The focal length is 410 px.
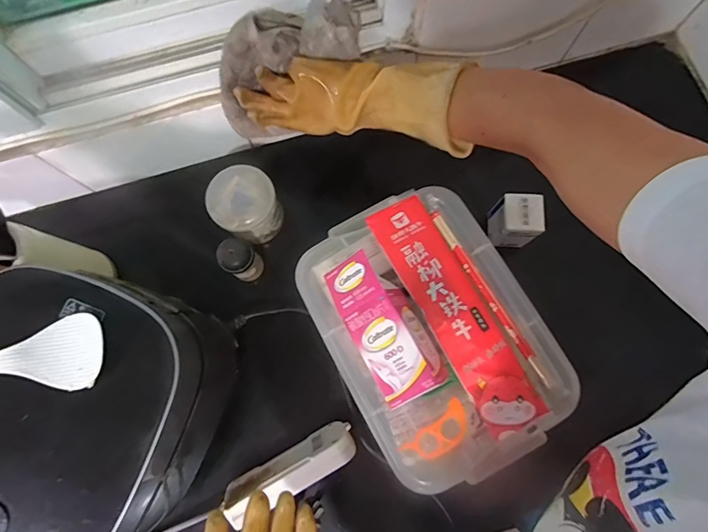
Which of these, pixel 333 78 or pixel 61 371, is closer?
pixel 61 371

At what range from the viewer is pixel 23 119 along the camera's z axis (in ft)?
1.561

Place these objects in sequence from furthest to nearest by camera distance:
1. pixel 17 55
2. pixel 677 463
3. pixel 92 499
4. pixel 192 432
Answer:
pixel 192 432 > pixel 17 55 > pixel 92 499 > pixel 677 463

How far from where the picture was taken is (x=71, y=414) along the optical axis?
36.9 cm

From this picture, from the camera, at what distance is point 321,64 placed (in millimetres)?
471

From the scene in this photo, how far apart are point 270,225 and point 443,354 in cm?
30.9

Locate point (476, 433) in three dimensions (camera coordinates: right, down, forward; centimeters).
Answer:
(11.4, 15.5, 38.3)

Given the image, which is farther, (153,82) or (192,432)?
(192,432)

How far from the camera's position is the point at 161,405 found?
0.370m

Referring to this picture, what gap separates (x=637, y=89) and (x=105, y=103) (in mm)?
800

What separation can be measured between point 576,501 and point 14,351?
48.1 centimetres

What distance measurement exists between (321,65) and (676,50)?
623 mm

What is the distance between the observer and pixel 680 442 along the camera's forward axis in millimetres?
252

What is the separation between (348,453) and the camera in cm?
50.4

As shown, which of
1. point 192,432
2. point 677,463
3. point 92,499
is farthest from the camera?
point 192,432

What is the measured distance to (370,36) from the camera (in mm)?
532

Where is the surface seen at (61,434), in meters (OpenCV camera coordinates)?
(-0.262, 0.150, 0.369)

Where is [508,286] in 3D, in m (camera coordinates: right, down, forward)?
(0.153, 0.021, 0.411)

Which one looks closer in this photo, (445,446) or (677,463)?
(677,463)

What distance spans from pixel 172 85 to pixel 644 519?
1.997 ft

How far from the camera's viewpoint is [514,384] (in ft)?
1.216

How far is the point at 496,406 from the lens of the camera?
36.7cm

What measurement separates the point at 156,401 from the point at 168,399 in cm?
1.0
